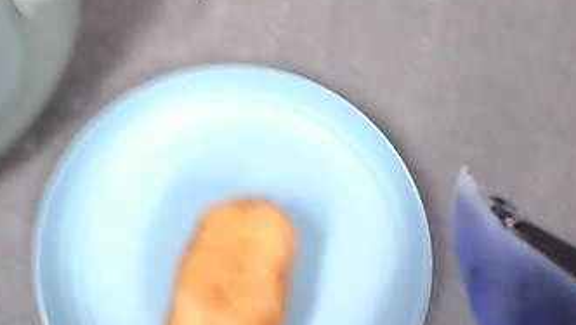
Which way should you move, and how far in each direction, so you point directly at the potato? 1.4 centimetres right, 16.0 centimetres down
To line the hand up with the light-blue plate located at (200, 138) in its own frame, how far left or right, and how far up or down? 0.3 centimetres right, 13.1 centimetres down
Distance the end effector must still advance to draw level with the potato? ~16.7 centimetres
